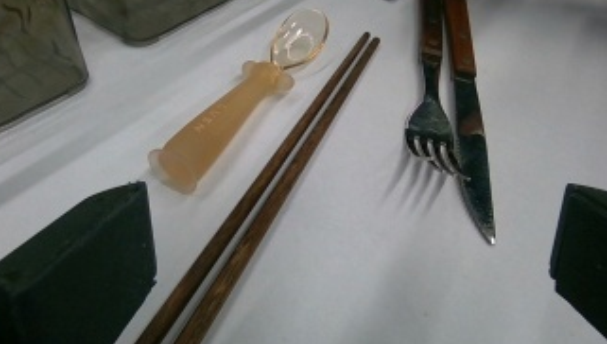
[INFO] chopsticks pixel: [237, 216]
